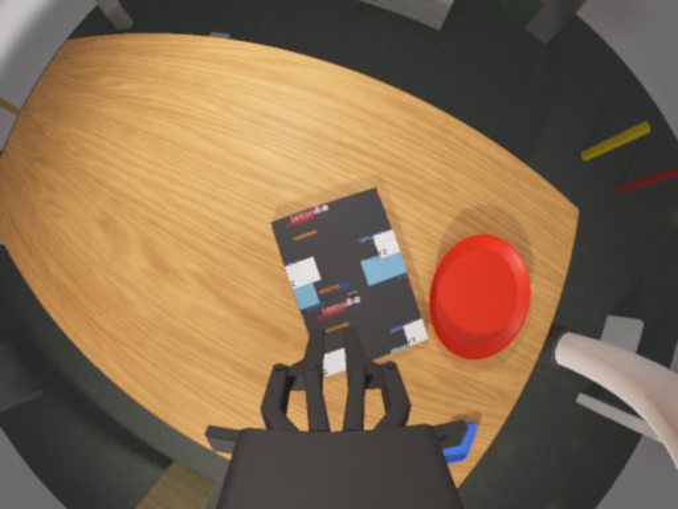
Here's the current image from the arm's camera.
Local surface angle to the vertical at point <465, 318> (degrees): 90°
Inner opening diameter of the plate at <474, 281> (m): 0.21 metres
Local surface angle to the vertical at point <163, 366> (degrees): 90°
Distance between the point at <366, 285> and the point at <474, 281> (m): 0.19 metres
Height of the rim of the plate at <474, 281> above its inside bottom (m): 0.02 metres
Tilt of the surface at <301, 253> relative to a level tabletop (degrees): 0°
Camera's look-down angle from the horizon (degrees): 86°
